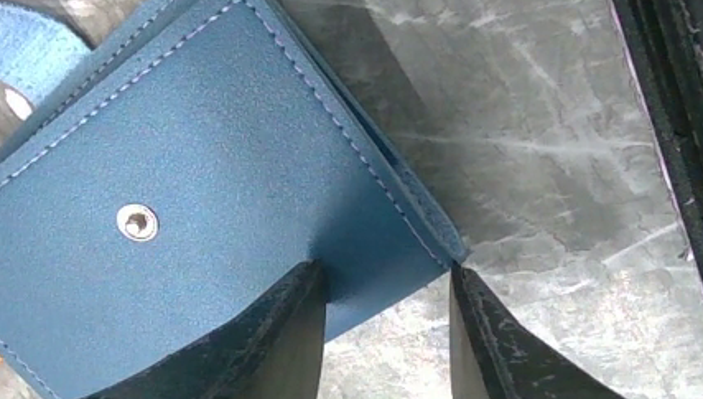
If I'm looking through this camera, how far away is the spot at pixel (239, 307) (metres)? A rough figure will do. 0.16 m
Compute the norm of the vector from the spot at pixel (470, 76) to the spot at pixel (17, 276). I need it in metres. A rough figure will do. 0.11 m
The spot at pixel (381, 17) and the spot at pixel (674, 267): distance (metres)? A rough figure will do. 0.08 m
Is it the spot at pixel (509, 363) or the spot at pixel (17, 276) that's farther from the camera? The spot at pixel (17, 276)
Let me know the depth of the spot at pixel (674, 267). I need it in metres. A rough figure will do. 0.14 m
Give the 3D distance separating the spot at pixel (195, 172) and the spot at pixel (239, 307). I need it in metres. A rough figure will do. 0.03 m
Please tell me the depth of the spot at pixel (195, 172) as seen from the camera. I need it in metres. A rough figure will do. 0.15 m
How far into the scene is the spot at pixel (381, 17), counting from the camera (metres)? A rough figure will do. 0.14 m
